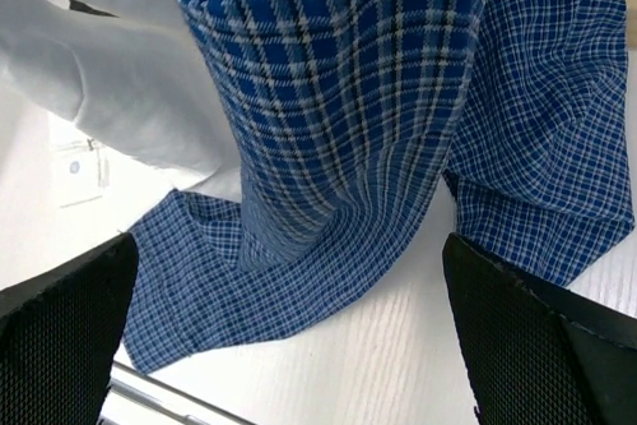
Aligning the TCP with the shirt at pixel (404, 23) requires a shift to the right.
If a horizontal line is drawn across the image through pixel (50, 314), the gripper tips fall above it.
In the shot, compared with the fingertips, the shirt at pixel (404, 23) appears higher.
